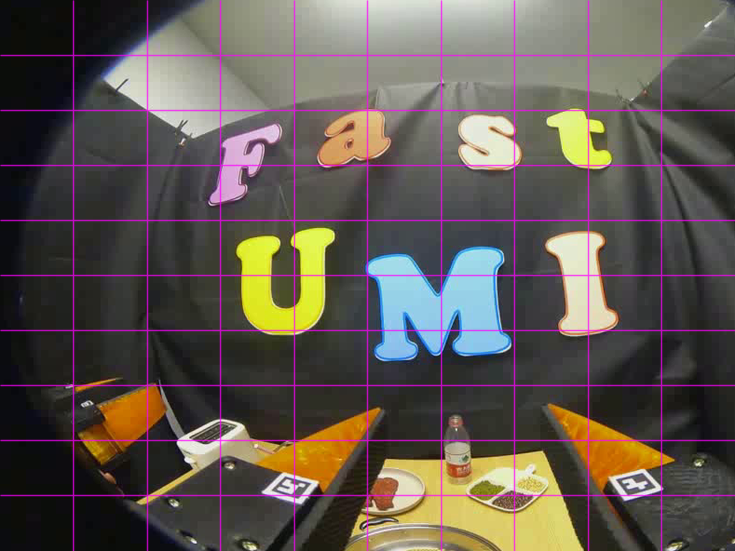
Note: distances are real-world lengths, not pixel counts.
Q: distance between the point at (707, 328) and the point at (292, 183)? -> Looks like 1.251 m.
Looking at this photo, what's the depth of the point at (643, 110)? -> Somewhere near 0.551 m.
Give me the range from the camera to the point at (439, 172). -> I'd estimate 0.756 m.
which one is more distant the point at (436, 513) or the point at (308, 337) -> It's the point at (308, 337).
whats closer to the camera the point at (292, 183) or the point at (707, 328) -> That's the point at (707, 328).
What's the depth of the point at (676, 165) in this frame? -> Close to 0.457 m.
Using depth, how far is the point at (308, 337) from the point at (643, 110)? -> 1.398 m or so.
